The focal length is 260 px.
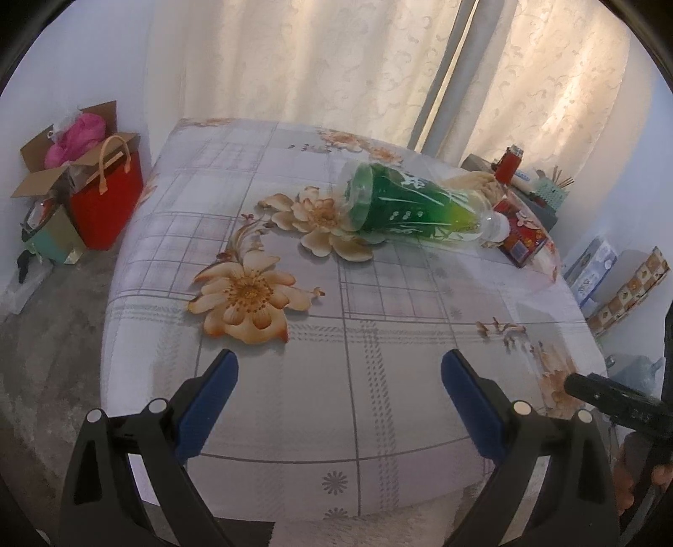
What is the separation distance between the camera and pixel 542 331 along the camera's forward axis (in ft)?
0.815

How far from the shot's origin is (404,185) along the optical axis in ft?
0.747

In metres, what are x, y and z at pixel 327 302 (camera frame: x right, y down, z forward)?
(-0.007, 0.015, 0.202)

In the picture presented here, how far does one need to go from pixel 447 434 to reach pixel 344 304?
0.129 metres

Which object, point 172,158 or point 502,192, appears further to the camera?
point 502,192

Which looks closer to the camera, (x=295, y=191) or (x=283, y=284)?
(x=283, y=284)

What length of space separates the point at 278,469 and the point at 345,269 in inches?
6.62

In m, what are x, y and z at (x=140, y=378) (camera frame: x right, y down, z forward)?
(-0.127, 0.062, 0.124)

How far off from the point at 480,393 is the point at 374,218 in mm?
183

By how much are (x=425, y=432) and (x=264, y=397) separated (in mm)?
110

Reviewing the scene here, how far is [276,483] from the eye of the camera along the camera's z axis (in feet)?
0.364

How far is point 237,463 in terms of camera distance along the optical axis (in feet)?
0.370

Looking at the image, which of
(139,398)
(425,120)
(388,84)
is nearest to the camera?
(139,398)

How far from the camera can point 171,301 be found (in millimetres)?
165

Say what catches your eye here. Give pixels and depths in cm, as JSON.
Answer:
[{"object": "bottle", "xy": [416, 206], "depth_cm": 23.3}, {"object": "tablecloth", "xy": [378, 336], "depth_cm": 19.3}, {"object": "red packet", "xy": [524, 244], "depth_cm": 29.4}]

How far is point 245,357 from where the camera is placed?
0.157m

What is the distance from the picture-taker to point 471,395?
0.253ft

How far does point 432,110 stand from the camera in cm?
89.3
